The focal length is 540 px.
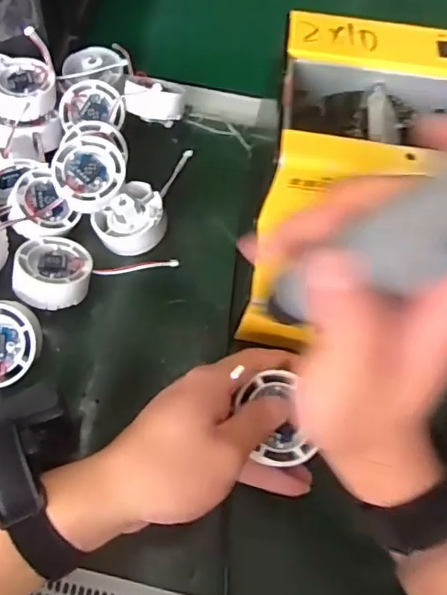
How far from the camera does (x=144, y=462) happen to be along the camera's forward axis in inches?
11.58

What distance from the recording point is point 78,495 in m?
0.288

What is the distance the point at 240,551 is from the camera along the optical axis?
13.71 inches

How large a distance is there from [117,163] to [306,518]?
0.265 meters

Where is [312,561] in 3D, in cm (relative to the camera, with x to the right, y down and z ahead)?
(4.7, 14.8, 35.3)

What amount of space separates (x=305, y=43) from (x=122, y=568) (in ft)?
1.071

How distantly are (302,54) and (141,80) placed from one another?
0.595ft

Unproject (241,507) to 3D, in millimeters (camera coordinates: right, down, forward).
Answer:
(7, 121, 353)

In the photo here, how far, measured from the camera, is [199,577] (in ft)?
1.139

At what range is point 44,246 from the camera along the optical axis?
0.386 meters

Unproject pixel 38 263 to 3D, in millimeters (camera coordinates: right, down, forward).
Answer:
(-133, -26, 372)

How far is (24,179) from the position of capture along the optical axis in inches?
15.31

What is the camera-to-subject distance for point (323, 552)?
0.354 meters

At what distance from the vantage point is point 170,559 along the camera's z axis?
349 millimetres

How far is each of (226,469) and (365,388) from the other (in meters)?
0.116

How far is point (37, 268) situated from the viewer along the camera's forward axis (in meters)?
0.368

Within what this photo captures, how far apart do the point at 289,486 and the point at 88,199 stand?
9.16 inches
